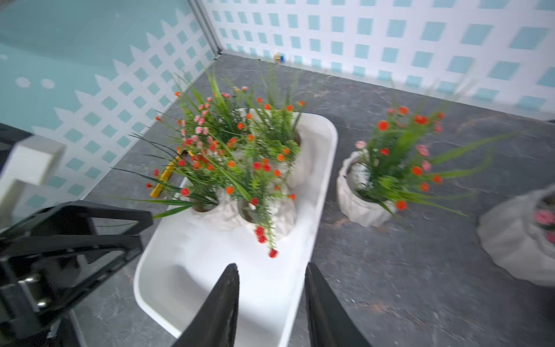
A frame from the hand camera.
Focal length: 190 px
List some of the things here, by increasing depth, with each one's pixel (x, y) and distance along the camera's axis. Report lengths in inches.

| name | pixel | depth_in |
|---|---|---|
| potted artificial flower plant | [391, 171] | 9.1 |
| potted artificial flower plant | [276, 118] | 10.6 |
| white tray | [184, 258] | 14.1 |

